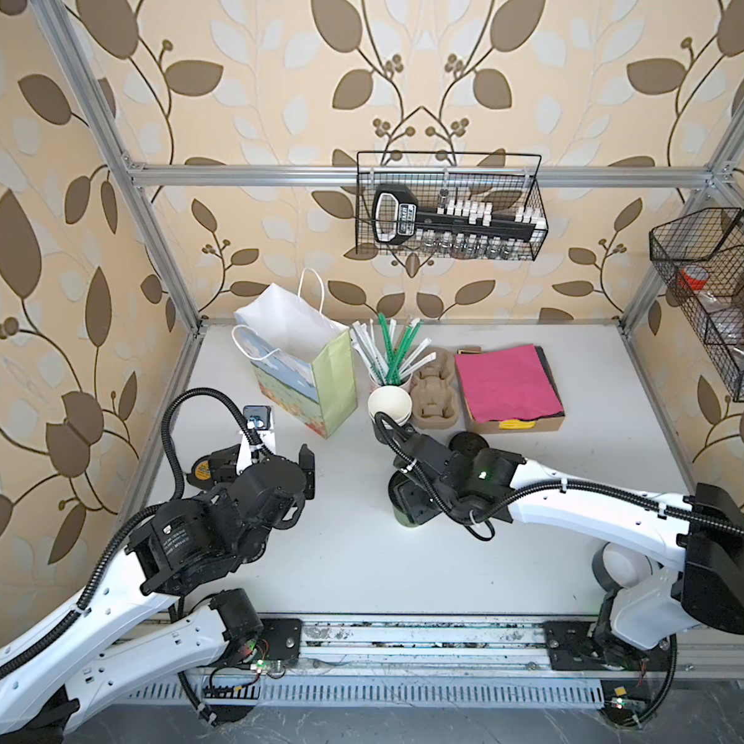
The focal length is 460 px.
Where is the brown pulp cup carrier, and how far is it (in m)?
(434, 395), 1.016 m
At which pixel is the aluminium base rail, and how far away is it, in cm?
(335, 646), 76.7 cm
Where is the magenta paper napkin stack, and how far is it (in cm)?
(512, 383), 104.8 cm
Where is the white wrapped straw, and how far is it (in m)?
(362, 336), 0.954 m
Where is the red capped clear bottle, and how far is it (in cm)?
(690, 276), 88.0 cm
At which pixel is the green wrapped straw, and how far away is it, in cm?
(393, 359), 98.2 cm
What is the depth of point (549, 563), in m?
0.855
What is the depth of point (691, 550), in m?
0.419
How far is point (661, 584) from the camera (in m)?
0.532
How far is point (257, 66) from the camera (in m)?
0.797
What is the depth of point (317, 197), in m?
0.983
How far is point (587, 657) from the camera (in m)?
0.737
